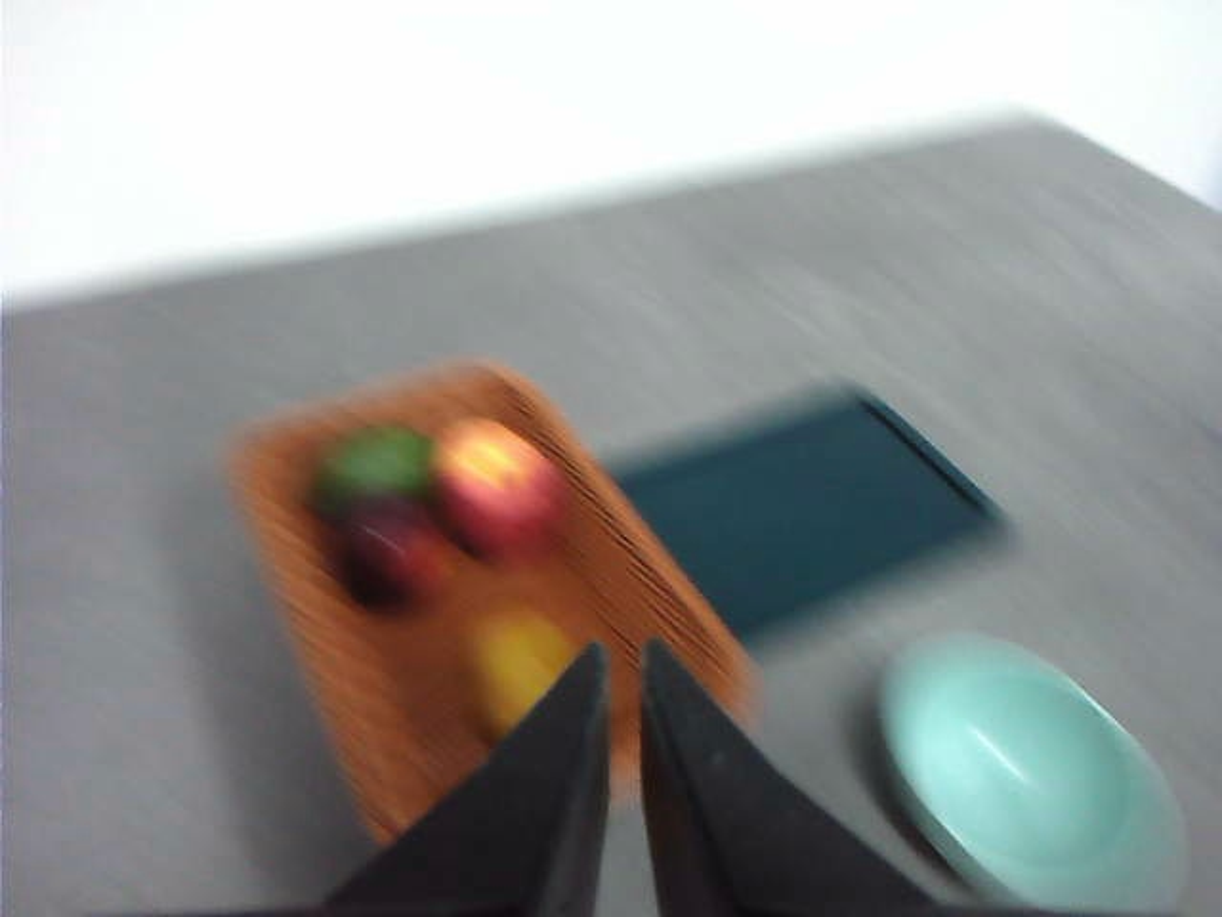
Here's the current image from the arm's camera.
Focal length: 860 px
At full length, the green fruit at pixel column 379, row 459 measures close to 7.0 centimeters.
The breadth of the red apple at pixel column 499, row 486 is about 9.2 centimeters.
